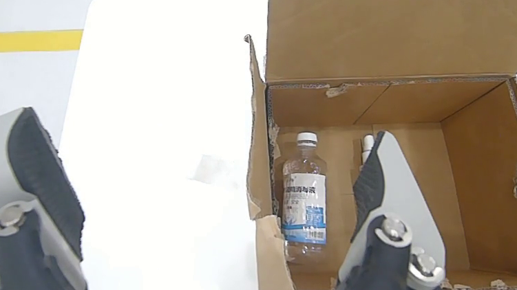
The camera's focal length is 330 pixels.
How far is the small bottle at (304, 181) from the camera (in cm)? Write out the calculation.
Actual span ≈ 18.2 cm
Edges: (303, 264), (305, 132)
Apparent span = √((305 − 303)² + (264 − 132)²) = 132 px
Distance = focal length × actual span ÷ apparent span = 330 × 18.2 ÷ 132 = 45.5 cm
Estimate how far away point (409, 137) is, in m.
0.519
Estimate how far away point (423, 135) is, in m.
0.518
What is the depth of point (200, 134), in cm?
55.1
